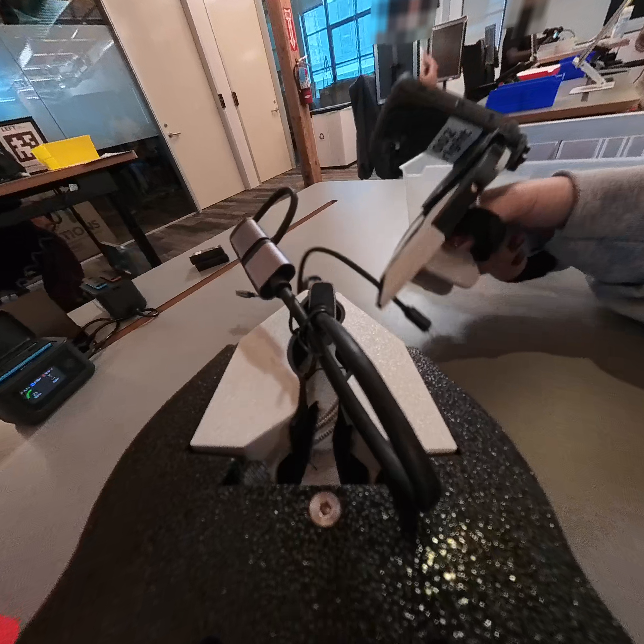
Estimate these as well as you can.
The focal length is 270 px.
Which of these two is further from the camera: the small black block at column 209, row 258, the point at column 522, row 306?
small black block at column 209, row 258
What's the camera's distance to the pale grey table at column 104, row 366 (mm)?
312
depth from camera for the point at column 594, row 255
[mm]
207
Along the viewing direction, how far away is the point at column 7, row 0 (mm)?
2214
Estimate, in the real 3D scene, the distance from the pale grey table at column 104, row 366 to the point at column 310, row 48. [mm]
6449
